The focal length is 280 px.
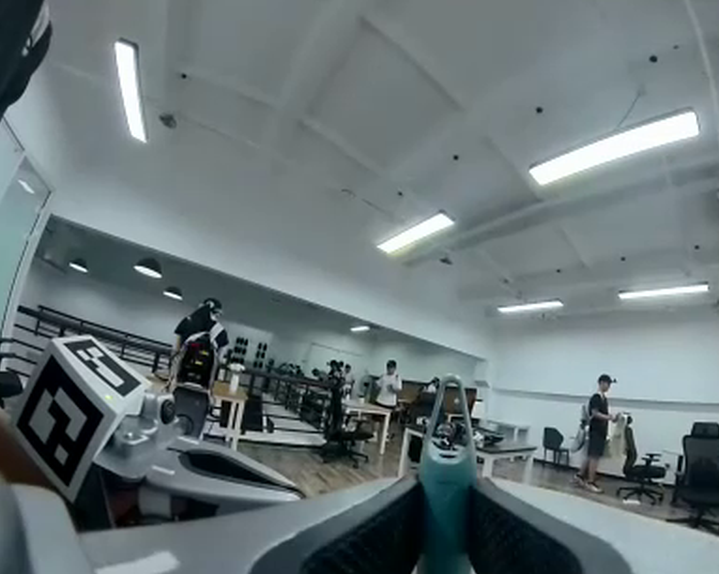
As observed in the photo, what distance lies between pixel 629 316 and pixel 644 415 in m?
1.839

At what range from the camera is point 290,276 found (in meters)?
4.352

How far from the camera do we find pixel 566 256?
11.583ft

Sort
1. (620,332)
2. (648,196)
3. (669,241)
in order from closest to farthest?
(648,196) < (669,241) < (620,332)

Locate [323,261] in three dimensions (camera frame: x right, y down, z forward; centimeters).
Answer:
(-55.9, -39.7, 462.2)

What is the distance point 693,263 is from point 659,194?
154.0 cm

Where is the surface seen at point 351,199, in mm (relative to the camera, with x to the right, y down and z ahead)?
(-133, -1252, 4189)

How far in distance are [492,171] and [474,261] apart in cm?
195.2

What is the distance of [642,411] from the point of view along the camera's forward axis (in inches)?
108.03

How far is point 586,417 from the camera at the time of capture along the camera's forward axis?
10.033ft

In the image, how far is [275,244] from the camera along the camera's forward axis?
14.189 ft

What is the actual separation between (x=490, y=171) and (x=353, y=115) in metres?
1.604

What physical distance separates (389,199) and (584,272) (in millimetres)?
3240

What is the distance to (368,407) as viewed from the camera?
13.868ft

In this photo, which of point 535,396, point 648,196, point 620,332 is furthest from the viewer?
point 535,396

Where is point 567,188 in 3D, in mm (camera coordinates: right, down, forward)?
(2176, -1206, 2540)

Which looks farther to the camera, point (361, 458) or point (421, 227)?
point (361, 458)

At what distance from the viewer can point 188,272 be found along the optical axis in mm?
5700

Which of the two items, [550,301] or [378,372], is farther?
[378,372]

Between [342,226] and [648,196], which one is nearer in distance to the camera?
[648,196]

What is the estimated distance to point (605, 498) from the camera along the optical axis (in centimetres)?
204.8

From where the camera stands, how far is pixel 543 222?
2.912 meters

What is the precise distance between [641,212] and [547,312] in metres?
3.127
